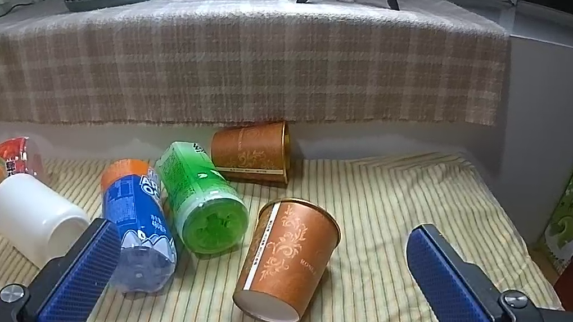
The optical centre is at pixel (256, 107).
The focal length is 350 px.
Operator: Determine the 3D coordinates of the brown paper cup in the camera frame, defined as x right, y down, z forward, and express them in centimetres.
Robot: [1.9, 10.2, 22.8]
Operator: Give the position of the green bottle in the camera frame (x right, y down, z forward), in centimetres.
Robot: [-4.8, 7.4, 28.0]
